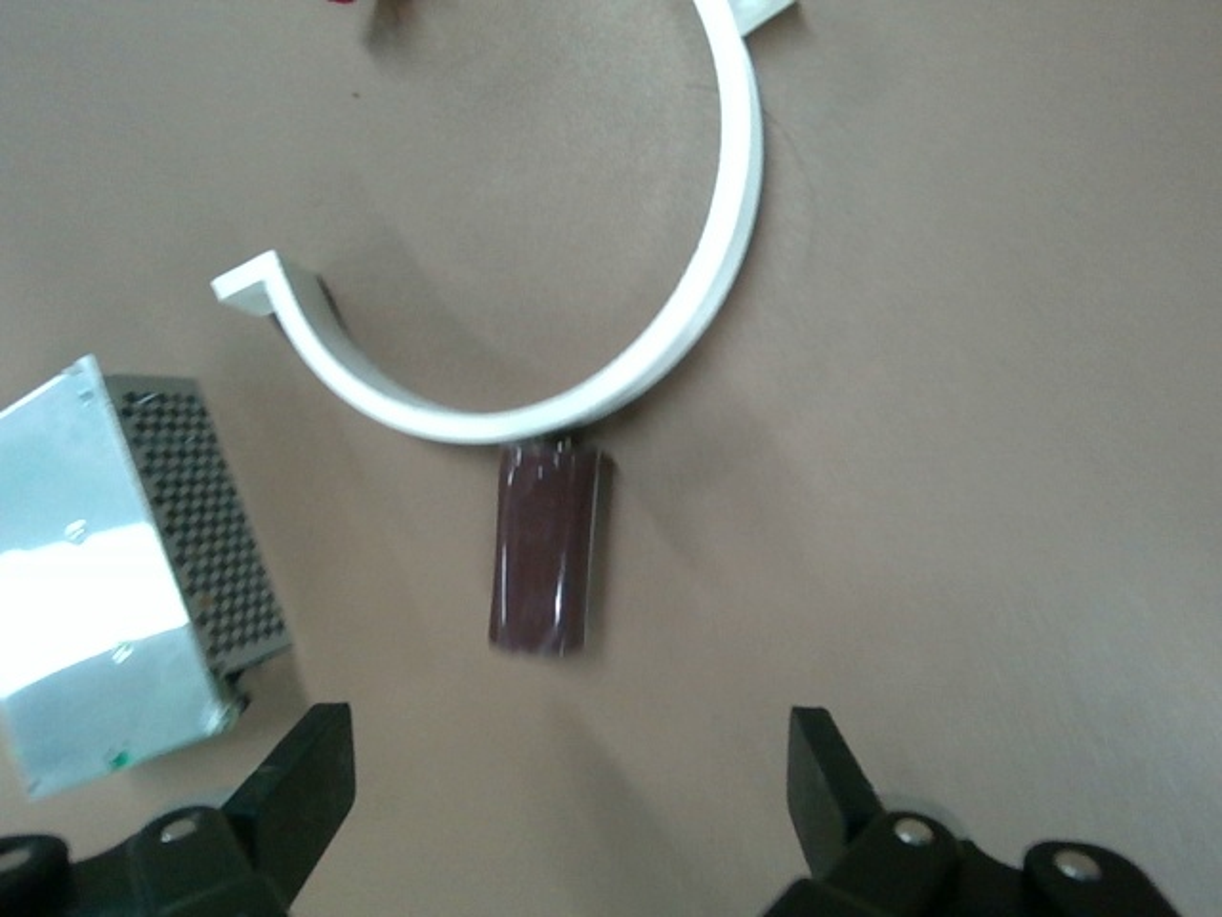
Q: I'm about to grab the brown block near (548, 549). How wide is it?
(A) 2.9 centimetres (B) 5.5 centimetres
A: A
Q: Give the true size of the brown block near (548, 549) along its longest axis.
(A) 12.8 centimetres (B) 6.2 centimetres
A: B
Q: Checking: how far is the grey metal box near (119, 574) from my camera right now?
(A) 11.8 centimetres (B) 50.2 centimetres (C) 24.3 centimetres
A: C
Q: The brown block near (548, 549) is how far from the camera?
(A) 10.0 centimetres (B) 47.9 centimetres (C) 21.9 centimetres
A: C
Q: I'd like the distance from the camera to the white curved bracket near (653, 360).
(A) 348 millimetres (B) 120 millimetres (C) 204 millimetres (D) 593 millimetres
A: C
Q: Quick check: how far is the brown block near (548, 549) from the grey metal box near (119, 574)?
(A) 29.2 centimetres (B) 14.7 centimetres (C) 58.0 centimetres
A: B
